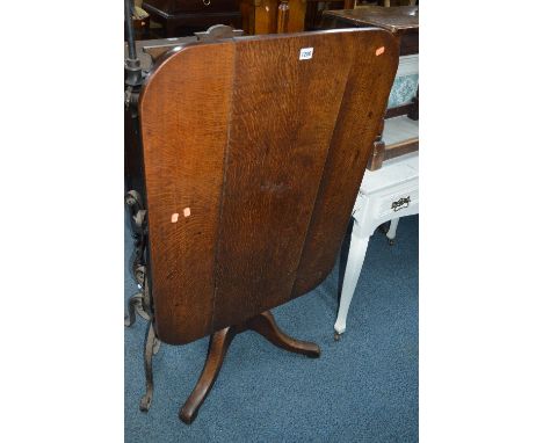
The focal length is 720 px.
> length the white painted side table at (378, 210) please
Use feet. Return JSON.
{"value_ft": 2.8}
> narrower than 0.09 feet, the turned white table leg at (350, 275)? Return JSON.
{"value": false}
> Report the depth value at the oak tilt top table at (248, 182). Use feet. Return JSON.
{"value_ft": 6.9}
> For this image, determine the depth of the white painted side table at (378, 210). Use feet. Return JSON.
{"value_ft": 8.8}
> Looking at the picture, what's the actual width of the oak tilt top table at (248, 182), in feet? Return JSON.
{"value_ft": 2.2}
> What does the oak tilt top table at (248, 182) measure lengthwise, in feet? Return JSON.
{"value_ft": 4.0}
